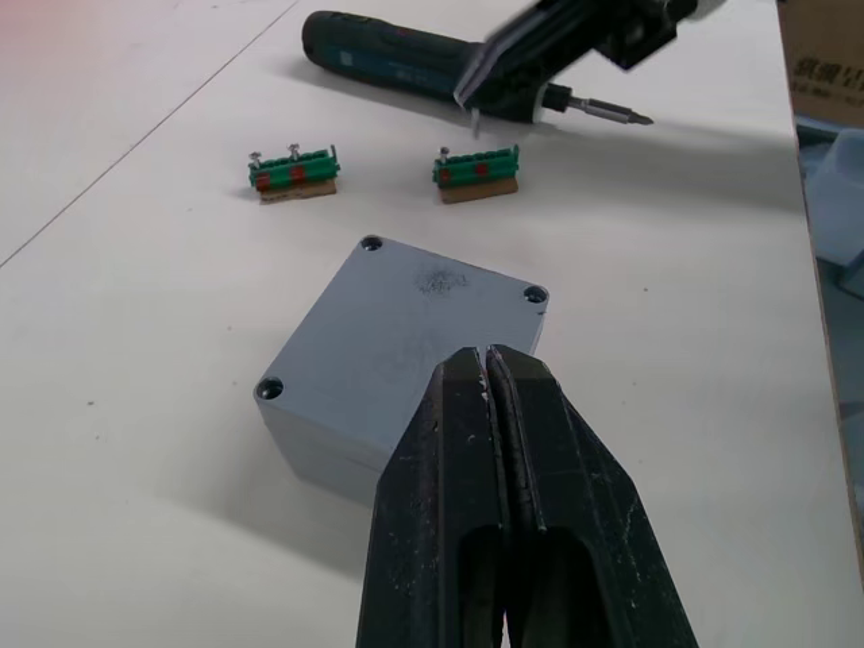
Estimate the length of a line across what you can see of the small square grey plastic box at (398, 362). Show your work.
Real span ~ 9.5 cm
Edge pixels: (312, 481), (469, 265)
Span in pixels = sqrt((469 - 312)**2 + (481 - 265)**2) = 267 px
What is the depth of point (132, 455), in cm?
20.3
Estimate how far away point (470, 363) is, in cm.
8.3
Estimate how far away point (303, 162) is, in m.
0.290
